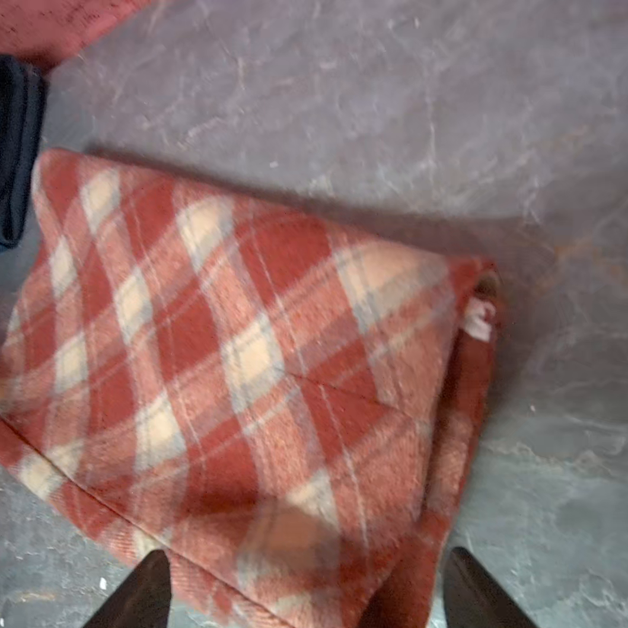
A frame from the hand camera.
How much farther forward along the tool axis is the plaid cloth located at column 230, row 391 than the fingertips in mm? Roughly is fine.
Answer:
About 133 millimeters along the axis.
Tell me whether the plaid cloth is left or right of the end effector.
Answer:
For the plaid cloth, it's left.
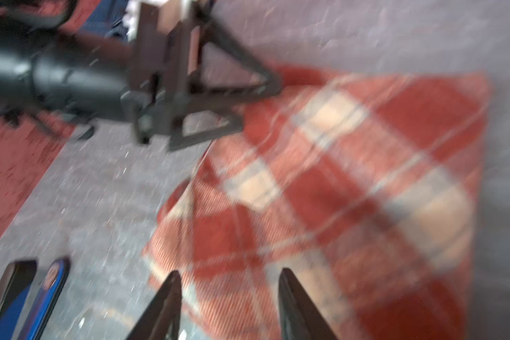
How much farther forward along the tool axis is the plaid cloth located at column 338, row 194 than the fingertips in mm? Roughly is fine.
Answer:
About 78 millimeters along the axis.
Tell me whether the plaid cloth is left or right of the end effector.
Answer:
For the plaid cloth, it's right.
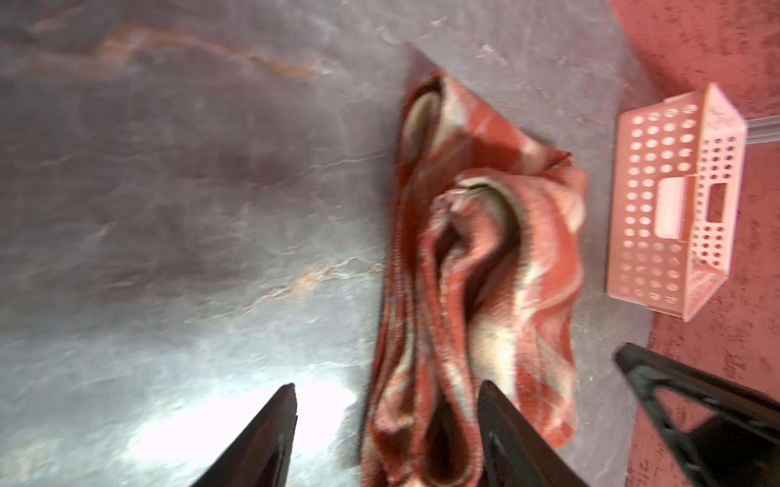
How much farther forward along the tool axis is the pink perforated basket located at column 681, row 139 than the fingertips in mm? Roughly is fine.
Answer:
About 265 millimeters along the axis.
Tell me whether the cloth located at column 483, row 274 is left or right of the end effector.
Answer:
For the cloth, it's right.
